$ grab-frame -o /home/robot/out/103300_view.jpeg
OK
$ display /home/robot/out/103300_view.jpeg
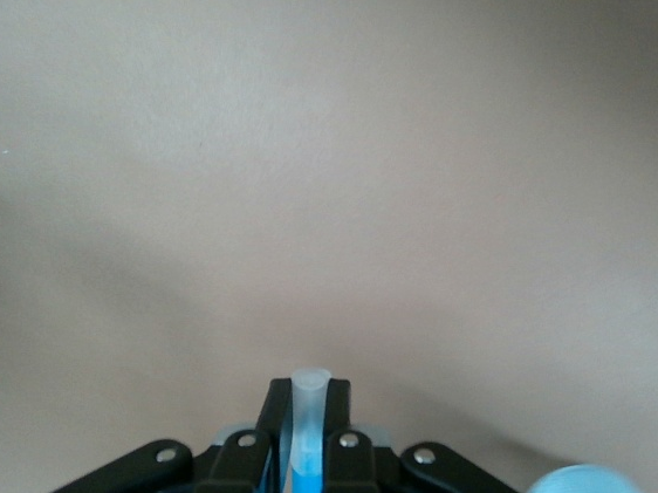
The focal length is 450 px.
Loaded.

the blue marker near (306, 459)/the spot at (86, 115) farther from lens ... spot at (86, 115)
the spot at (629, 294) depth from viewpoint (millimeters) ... 288
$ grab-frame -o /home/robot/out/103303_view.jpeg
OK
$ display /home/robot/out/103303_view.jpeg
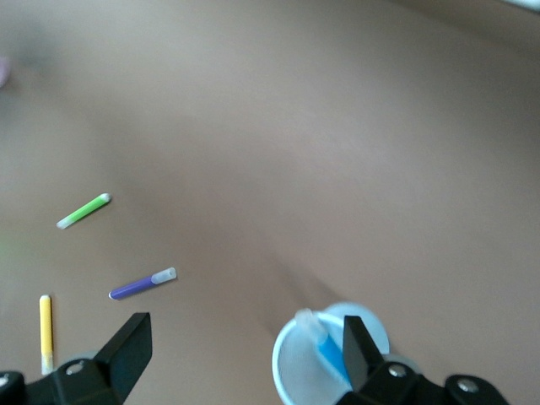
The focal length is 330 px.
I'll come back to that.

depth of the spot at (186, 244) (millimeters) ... 463
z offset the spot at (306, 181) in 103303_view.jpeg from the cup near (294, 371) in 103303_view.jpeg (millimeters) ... 89
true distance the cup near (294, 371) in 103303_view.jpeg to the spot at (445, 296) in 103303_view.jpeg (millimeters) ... 161
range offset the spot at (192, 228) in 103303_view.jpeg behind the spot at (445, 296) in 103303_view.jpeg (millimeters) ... 151
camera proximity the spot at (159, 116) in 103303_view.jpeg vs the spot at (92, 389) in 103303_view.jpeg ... spot at (92, 389) in 103303_view.jpeg
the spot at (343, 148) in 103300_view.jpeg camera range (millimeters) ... 296
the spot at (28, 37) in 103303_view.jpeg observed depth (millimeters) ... 762
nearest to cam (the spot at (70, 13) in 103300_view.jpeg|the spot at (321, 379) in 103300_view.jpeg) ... spot at (321, 379) in 103300_view.jpeg
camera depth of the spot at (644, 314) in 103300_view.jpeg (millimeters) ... 288
